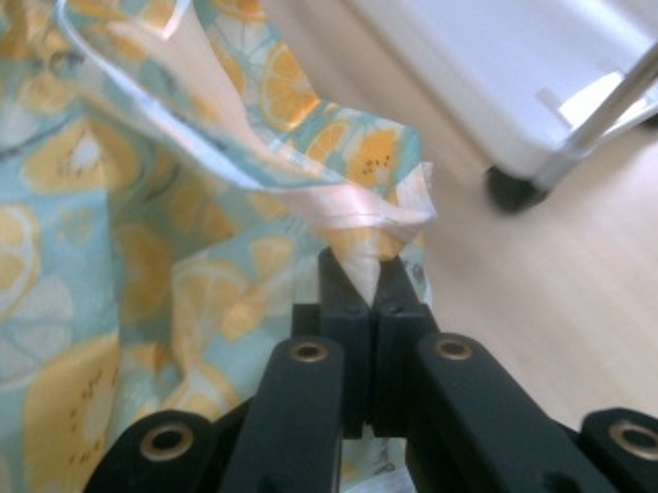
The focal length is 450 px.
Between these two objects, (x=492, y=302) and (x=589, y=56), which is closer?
(x=492, y=302)

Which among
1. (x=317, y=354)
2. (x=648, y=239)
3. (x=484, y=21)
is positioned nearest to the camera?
(x=317, y=354)

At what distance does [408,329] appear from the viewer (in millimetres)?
78

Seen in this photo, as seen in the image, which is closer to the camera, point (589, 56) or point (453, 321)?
point (453, 321)

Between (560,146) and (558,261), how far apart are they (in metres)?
0.088

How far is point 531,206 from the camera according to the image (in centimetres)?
31.1

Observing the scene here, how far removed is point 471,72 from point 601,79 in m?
0.134

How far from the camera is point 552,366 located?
0.277 meters

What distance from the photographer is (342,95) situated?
13.90 inches

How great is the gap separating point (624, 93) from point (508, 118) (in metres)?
0.060

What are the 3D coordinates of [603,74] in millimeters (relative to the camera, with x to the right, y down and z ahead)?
(207, -129, 342)

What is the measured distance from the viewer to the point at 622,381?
10.94 inches

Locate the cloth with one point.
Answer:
(362, 220)

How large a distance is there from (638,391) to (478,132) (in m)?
0.187

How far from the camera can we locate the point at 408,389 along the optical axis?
0.247 ft

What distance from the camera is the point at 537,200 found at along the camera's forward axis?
306 millimetres

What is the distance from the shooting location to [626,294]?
0.302 meters

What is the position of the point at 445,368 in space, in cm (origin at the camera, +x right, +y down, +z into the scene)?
(1.7, 1.8, 6.7)
